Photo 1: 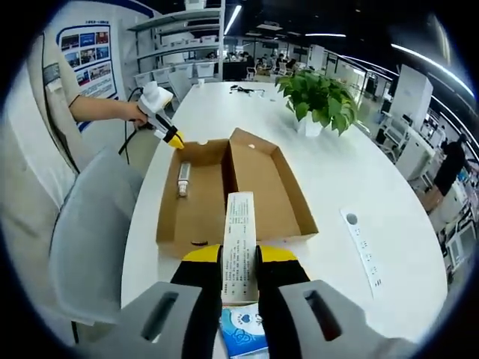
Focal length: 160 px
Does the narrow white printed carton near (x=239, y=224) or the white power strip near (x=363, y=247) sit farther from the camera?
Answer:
white power strip
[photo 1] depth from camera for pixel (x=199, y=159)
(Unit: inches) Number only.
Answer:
18
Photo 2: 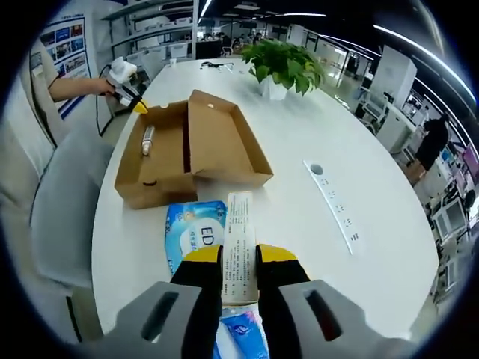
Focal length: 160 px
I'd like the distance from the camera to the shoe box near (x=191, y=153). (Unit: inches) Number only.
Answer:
11
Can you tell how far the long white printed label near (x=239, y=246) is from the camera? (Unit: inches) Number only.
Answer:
5
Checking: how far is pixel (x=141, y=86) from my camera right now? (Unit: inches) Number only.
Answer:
77
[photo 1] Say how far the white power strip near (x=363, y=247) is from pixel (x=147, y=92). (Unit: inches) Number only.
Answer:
26
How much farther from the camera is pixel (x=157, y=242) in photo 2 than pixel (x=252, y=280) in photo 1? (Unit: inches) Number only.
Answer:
6
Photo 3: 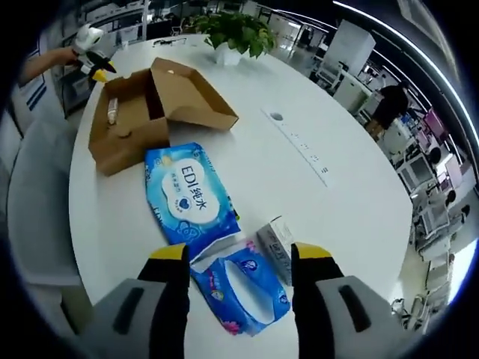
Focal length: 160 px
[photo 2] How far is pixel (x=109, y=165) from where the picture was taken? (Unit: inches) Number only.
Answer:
14
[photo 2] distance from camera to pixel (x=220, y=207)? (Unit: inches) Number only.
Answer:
11
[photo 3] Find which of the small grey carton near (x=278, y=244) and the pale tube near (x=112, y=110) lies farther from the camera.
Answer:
pale tube
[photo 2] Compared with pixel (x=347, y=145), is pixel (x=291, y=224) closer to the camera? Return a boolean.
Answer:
true
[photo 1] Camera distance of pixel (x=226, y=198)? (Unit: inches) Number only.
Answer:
16
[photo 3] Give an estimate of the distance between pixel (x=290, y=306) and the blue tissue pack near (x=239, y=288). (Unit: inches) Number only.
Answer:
3
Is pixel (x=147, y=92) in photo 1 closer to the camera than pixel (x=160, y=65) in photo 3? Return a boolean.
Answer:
true
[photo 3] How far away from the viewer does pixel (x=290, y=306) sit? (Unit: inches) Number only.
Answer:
6
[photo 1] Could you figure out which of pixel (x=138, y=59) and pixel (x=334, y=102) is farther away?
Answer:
pixel (x=138, y=59)
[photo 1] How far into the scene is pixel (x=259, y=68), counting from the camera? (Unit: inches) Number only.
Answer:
189
